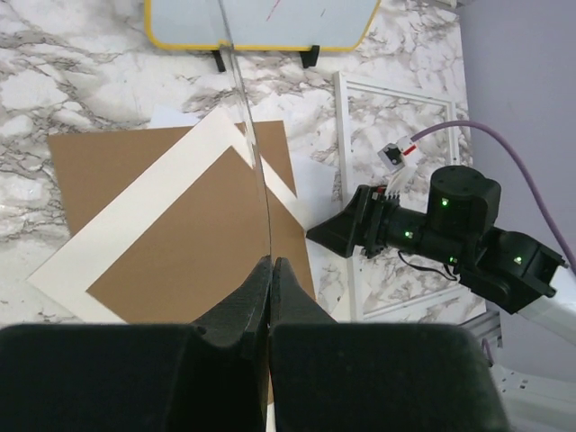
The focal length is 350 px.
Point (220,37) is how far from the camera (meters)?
~0.444 m
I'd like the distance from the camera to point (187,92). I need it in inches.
~18.1 in
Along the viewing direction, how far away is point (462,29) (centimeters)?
~85.5 cm
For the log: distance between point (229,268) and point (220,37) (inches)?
~11.8 in
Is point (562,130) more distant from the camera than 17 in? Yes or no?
yes
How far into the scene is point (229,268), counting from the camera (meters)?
~0.482 m
